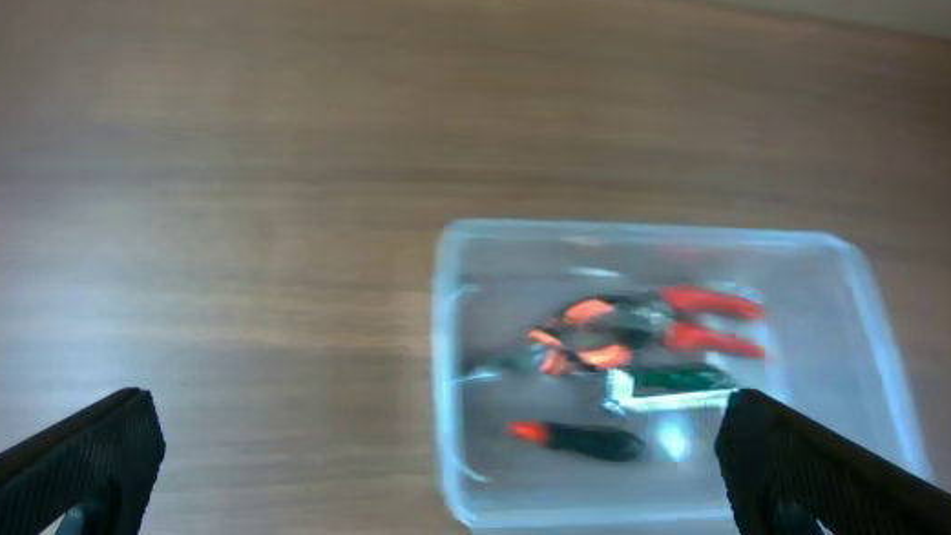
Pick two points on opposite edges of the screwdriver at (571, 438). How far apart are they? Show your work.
True size ≈ 10.3 cm
Edges: (507, 429), (643, 448)
Size in pixels = √((643 - 507)² + (448 - 429)²) = 137 px
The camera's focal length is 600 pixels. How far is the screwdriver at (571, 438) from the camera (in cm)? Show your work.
Depth = focal length × true size / size in pixels = 600 × 10.3 / 137 = 45.1 cm
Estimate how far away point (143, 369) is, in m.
0.412
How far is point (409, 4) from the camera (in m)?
0.574
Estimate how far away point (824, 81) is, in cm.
62.9
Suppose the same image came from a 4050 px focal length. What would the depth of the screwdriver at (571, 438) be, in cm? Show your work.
Depth = focal length × true size / size in pixels = 4050 × 10.3 / 137 = 304.5 cm
